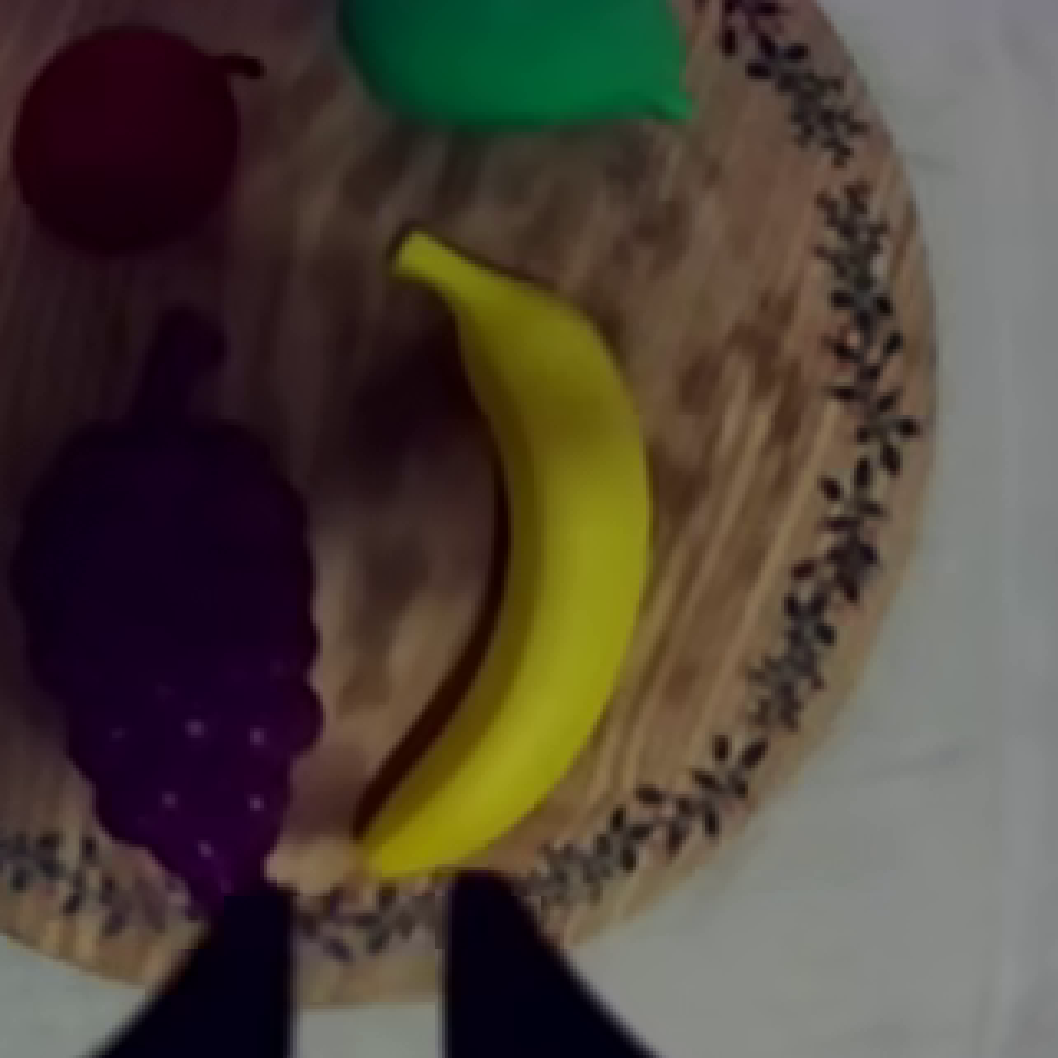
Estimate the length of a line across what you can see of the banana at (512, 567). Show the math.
Real size ≈ 12.3 cm
Endpoints: (499, 835), (527, 285)
Size in the image = sqrt((527 - 499)^2 + (835 - 285)^2) = 551 px
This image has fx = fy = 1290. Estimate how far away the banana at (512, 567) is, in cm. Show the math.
Distance from the camera = focal length * real size / size in the image = 1290 * 12.3 / 551 = 28.8 cm
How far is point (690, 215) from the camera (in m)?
0.294
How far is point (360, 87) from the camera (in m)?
0.272
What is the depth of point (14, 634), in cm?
28.0
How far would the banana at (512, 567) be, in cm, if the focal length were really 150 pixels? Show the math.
Distance from the camera = focal length * real size / size in the image = 150 * 12.3 / 551 = 3.3 cm
